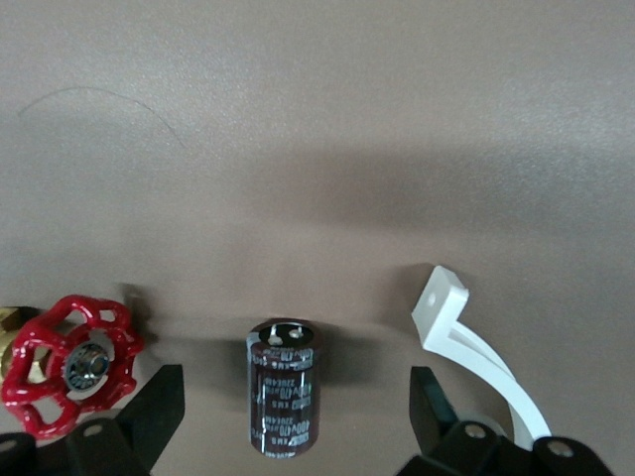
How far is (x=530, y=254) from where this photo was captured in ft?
0.507

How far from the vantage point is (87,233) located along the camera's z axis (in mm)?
160

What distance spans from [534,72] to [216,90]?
11.7 centimetres

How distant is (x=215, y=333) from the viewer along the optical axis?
169 millimetres

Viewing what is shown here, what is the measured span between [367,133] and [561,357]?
127 millimetres

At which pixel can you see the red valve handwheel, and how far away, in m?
(68,364), 0.133 m

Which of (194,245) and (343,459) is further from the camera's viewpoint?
(343,459)

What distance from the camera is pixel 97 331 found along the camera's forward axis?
146 mm

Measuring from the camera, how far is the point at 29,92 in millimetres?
147

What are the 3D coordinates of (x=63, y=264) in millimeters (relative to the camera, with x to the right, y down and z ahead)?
(-110, 9, 163)

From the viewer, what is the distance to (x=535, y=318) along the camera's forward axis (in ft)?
0.528

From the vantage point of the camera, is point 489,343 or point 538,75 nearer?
point 538,75

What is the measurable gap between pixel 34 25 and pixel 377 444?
223mm

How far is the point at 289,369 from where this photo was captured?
141mm

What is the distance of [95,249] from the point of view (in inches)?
6.34

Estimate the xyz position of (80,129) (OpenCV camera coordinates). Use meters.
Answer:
(-0.094, -0.044, 0.150)

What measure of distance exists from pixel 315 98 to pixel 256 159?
0.032 metres
